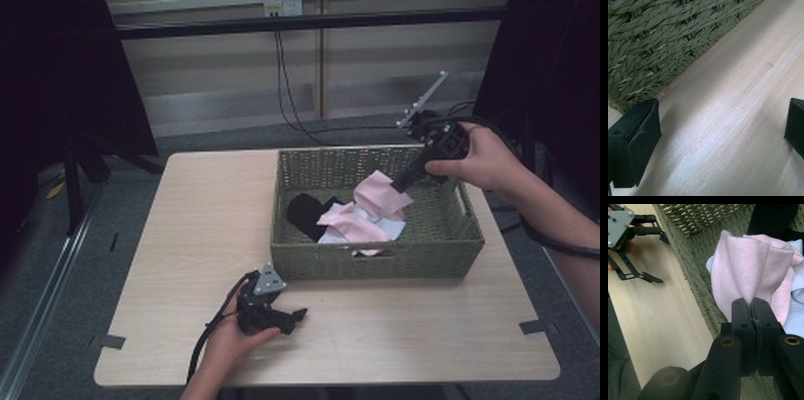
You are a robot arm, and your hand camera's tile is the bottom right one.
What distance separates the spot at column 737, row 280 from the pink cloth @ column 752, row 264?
~1.4 centimeters
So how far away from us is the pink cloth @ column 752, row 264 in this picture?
The camera is 10.1 centimeters from the pink cloth @ column 752, row 264.
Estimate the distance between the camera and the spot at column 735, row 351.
Somewhere near 6.4 centimeters.
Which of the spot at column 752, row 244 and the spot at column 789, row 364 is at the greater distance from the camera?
The spot at column 752, row 244 lies farther out.
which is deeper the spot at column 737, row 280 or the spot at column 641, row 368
The spot at column 641, row 368 sits farther back.
